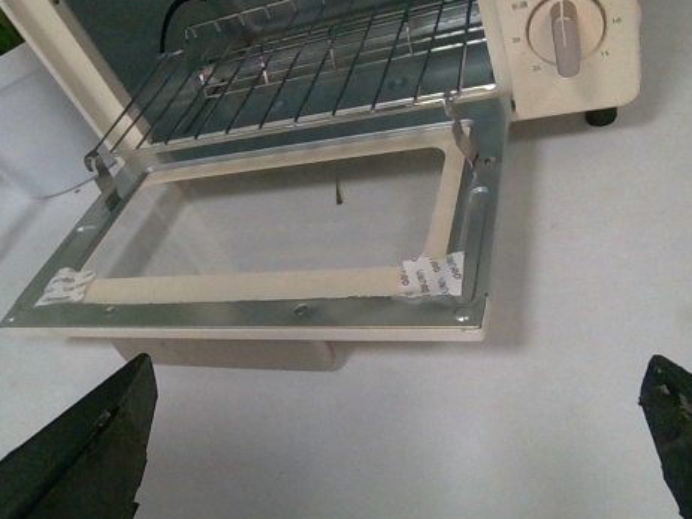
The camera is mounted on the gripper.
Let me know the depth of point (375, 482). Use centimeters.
25.4

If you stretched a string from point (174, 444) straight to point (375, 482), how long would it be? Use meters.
0.112

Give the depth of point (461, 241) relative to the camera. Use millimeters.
273

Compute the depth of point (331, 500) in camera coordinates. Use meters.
0.256

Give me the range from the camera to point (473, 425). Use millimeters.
257

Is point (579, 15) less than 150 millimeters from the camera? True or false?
False.

